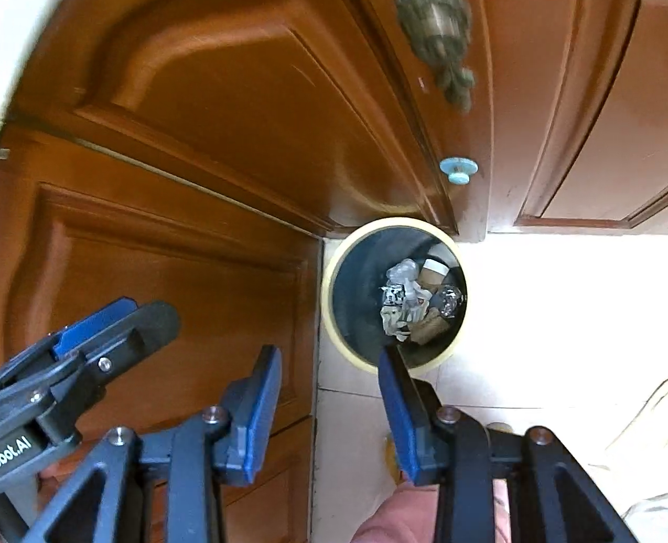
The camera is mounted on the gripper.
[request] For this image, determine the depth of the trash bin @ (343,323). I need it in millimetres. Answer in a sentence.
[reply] The trash bin @ (343,323) sits 537 mm from the camera.
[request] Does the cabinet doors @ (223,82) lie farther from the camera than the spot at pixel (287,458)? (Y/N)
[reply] N
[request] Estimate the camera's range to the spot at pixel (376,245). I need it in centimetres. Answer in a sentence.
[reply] Measured from the camera, the spot at pixel (376,245) is 55.6 cm away.
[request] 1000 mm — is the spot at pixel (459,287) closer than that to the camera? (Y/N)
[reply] Y
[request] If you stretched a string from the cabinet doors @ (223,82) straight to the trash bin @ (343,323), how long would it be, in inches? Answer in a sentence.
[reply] The cabinet doors @ (223,82) and the trash bin @ (343,323) are 16.8 in apart.
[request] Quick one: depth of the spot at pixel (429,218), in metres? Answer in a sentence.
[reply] Looking through the camera, the spot at pixel (429,218) is about 0.487 m away.
